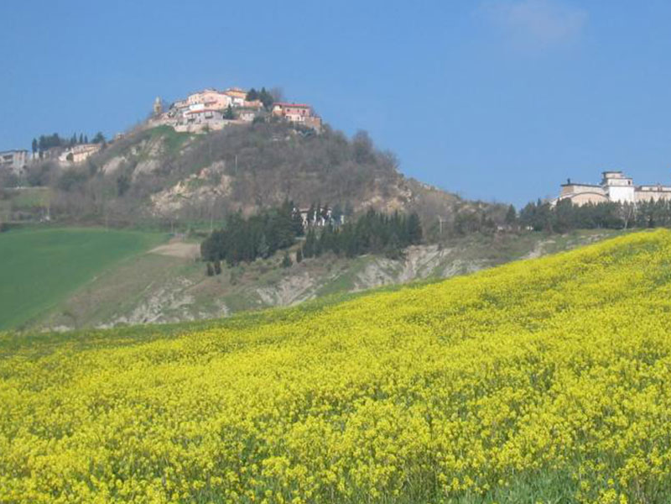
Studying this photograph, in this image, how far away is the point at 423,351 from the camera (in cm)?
1885

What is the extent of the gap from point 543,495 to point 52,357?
68.8 feet

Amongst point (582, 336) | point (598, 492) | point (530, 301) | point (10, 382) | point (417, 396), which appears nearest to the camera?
point (598, 492)

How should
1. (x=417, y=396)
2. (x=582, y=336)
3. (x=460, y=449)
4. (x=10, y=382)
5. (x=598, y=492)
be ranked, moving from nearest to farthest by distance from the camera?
(x=598, y=492) < (x=460, y=449) < (x=417, y=396) < (x=582, y=336) < (x=10, y=382)

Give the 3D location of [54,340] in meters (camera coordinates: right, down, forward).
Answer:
(-11.04, 3.47, 34.16)

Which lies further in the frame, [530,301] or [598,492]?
[530,301]

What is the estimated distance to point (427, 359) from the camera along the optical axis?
17.7 meters

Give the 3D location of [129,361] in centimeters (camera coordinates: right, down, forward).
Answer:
(-571, 304, 2410)

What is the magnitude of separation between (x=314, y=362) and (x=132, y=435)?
268 inches

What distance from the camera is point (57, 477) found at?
11170 millimetres

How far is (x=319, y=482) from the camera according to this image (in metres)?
9.85

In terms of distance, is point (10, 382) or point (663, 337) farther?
point (10, 382)

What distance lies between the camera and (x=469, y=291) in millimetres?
30473

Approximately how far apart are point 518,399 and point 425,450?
2798 mm

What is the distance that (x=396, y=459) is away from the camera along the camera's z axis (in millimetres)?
10021

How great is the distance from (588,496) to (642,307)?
14.0 m

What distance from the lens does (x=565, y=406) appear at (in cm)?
1153

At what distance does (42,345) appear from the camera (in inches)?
1270

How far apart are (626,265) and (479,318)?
991cm

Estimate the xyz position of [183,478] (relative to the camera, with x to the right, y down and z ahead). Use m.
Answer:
(-1.88, 2.80, 10.74)

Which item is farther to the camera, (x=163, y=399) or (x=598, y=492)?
(x=163, y=399)

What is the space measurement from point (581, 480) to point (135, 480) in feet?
17.8

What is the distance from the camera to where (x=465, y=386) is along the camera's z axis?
14310 mm
